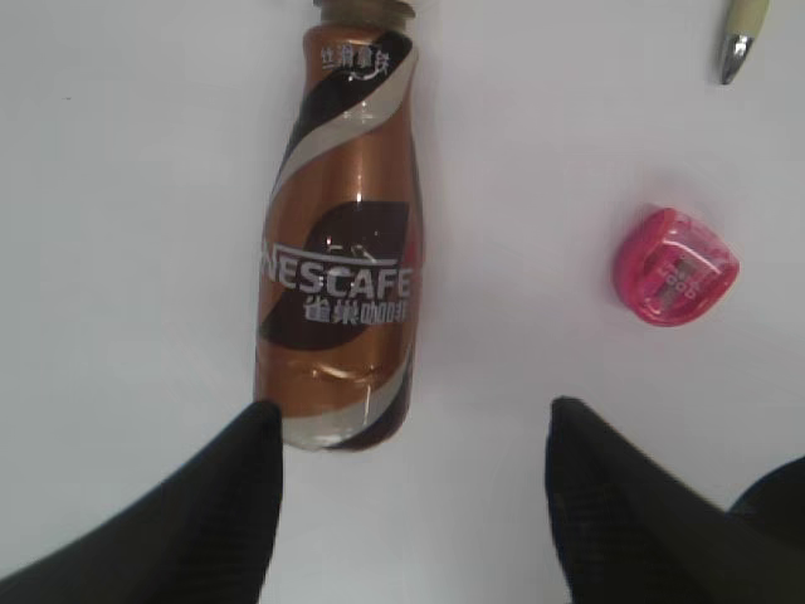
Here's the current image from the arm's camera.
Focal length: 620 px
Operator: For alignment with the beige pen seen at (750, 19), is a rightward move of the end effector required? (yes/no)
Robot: Yes.
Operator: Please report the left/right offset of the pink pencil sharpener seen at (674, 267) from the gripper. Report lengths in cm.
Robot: Right: 9.6 centimetres.
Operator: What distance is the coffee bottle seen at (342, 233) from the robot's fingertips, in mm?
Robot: 85 millimetres.
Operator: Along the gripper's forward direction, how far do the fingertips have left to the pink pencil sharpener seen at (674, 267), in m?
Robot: 0.114 metres.
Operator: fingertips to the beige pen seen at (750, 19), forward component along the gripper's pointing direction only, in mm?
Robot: 133 millimetres.
